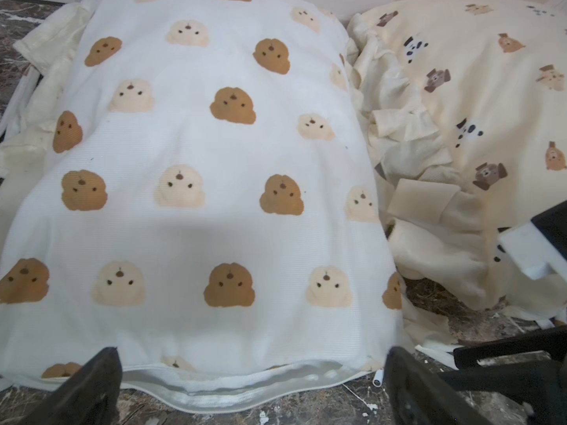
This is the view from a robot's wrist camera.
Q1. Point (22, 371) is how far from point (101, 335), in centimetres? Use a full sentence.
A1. The distance separating point (101, 335) and point (22, 371) is roughly 5.7 cm.

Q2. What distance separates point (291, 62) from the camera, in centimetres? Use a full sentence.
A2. The distance from the camera to point (291, 62) is 26.8 cm.

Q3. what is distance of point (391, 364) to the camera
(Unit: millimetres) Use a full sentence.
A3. From the viewpoint of this photo, point (391, 364) is 97 mm away.

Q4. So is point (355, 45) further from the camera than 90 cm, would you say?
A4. No

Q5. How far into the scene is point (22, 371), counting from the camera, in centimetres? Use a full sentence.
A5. Measured from the camera, point (22, 371) is 16.8 cm away.

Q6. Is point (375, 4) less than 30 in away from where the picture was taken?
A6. Yes

